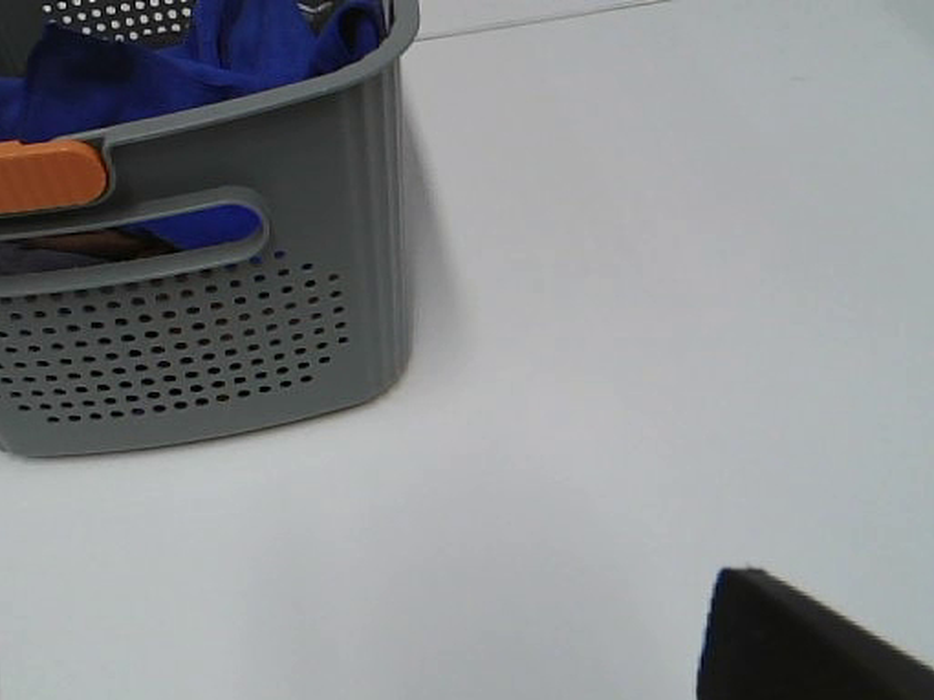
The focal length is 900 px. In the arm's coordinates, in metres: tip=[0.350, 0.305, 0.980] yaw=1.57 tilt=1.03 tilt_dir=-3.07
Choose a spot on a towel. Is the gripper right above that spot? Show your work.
Towel: pixel (160, 55)
Going straight down, the gripper lands: below the picture
Gap right in the picture ~ -0.115 m
Gap up in the picture ~ 0.399 m
Picture right, in the arm's axes = (cos(yaw), sin(yaw)) = (cos(1.57), sin(1.57)) = (0.001, 1.000)
Picture up, in the arm's axes = (-sin(yaw), cos(yaw)) = (-1.000, 0.001)
Move = gap right * picture right + gap up * picture up = -0.115 * (0.001, 1.000) + 0.399 * (-1.000, 0.001) = (-0.399, -0.115) m
Goal = tip + move = (0.350, 0.305) + (-0.399, -0.115) = (-0.049, 0.190) m
Distance to move = sqrt((-0.399)**2 + (-0.115)**2) = 0.415 m
Lined up (within 0.02 m)? 0.415 >= 0.02, so no
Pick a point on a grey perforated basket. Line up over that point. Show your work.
Grey perforated basket: pixel (185, 349)
Going straight down, the gripper lands: below the picture
Gap right in the picture ~ -0.088 m
Gap up in the picture ~ 0.216 m
Picture right, in the arm's axes = (cos(yaw), sin(yaw)) = (cos(1.57), sin(1.57)) = (0.001, 1.000)
Picture up, in the arm's axes = (-sin(yaw), cos(yaw)) = (-1.000, 0.001)
Move = gap right * picture right + gap up * picture up = -0.088 * (0.001, 1.000) + 0.216 * (-1.000, 0.001) = (-0.216, -0.088) m
Goal = tip + move = (0.350, 0.305) + (-0.216, -0.088) = (0.134, 0.217) m
Distance to move = sqrt((-0.216)**2 + (-0.088)**2) = 0.233 m
Lined up to begin with (within 0.02 m)? 0.233 >= 0.02, so no
